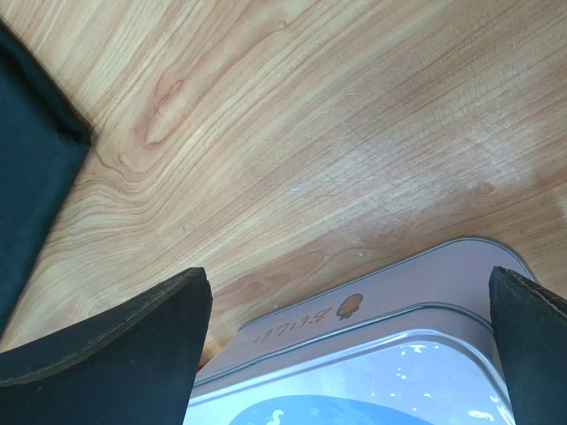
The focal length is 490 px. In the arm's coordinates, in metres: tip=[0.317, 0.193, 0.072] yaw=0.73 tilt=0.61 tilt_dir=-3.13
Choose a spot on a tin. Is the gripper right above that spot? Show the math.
Tin: pixel (372, 411)
Spot straight below the gripper: (416, 210)
Offset right in the image ≈ 0.010 m (as if seen from straight overhead; perspective puts the point's pixel left of the landing spot)
Offset up in the image ≈ -0.048 m
Image right, in the arm's axes = (cos(yaw), sin(yaw)) = (cos(0.73), sin(0.73)) = (0.745, 0.667)
Image up, in the arm's axes = (-sin(yaw), cos(yaw)) = (-0.667, 0.745)
Move = offset right · image right + offset up · image up = 0.010 · (0.745, 0.667) + (-0.048) · (-0.667, 0.745) = (0.039, -0.029) m
New position = tip + move = (0.317, 0.193) + (0.039, -0.029) = (0.356, 0.164) m
Distance to move = √(0.039² + (-0.029)²) = 0.049 m
Lined up (within 0.02 m)? 0.049 ≥ 0.02, so no
